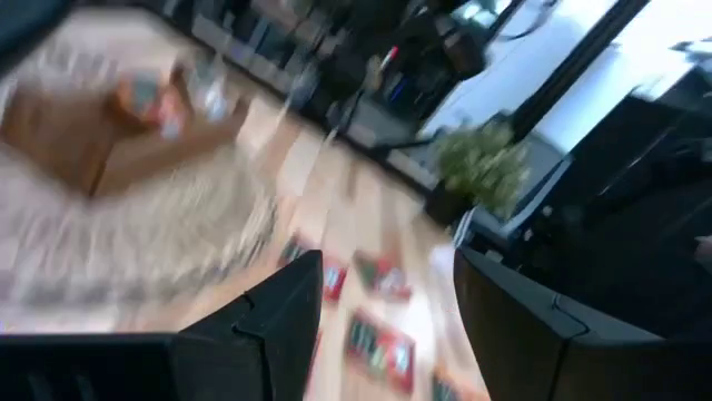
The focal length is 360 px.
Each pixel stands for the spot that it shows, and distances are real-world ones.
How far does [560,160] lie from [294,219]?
102.57 inches

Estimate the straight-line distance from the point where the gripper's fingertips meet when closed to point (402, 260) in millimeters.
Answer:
427

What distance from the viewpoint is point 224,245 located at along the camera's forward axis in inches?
13.12

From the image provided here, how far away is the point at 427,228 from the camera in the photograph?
0.687m

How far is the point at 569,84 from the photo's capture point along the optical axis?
70.1cm

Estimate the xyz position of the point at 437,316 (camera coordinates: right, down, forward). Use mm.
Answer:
(103, 146, 466)

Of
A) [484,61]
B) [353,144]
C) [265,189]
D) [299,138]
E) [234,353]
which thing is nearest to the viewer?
[234,353]

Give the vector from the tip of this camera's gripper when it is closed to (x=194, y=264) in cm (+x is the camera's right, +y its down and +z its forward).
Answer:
(-14.5, 3.1, 18.7)

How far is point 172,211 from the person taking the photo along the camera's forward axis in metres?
0.329

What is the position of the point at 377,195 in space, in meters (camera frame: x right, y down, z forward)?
(0.036, -0.015, 0.669)

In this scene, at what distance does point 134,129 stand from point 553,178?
272.8cm

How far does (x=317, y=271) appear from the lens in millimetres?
94

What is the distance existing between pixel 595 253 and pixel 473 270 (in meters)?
0.903

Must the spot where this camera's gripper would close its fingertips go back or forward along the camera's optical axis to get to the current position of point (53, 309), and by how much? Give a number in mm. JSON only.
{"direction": "forward", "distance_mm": 104}

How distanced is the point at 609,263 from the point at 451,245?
1.298 feet

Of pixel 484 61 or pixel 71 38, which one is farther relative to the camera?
pixel 71 38

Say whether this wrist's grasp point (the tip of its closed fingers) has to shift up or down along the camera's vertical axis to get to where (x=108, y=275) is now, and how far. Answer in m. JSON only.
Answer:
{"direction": "down", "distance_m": 0.030}

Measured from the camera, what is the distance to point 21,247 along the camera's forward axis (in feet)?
0.744

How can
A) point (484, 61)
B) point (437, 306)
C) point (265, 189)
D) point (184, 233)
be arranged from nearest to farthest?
1. point (184, 233)
2. point (484, 61)
3. point (265, 189)
4. point (437, 306)

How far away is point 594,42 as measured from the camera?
0.675 meters

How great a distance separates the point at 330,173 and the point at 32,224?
1.378ft

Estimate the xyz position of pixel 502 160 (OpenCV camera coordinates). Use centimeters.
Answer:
(25.9, -7.7, 64.6)

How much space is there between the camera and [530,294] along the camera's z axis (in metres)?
0.074

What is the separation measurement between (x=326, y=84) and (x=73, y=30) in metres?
0.393

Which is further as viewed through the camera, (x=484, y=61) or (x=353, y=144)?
(x=353, y=144)

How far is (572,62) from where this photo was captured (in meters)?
0.690
